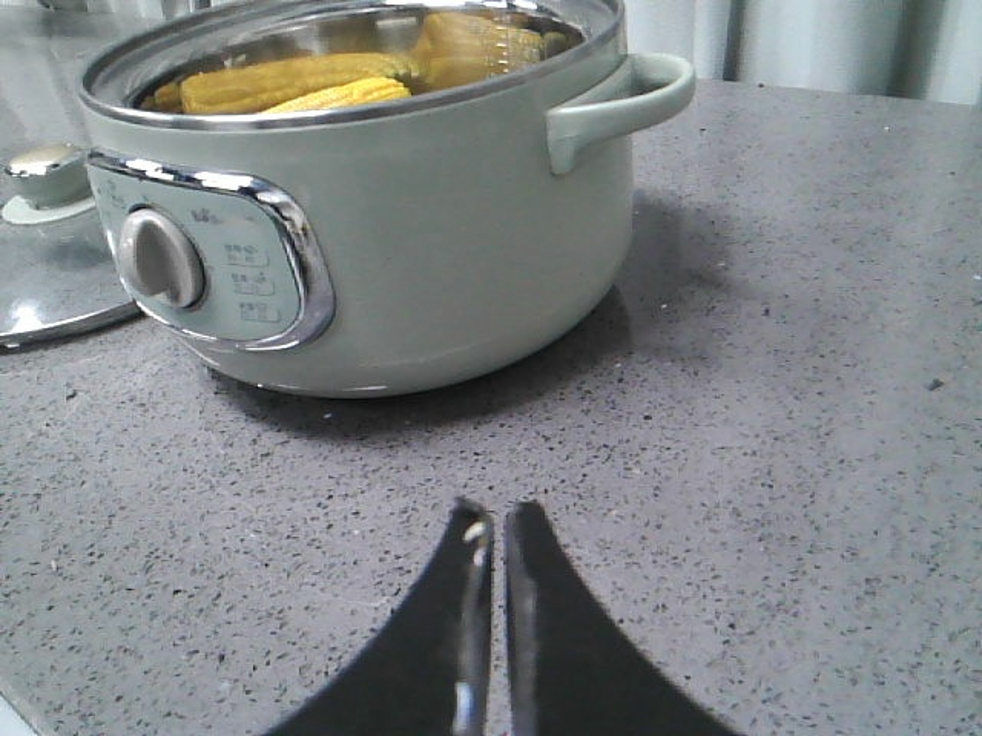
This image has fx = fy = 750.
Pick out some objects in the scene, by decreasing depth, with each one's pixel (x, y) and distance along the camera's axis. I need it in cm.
glass pot lid: [59, 278], 45.3 cm
yellow corn cob: [453, 48], 43.5 cm
yellow corn cob: [373, 89], 41.7 cm
glass pot lid: [261, 63], 41.6 cm
yellow corn cob: [260, 86], 41.5 cm
gray slow cooker: [439, 235], 27.3 cm

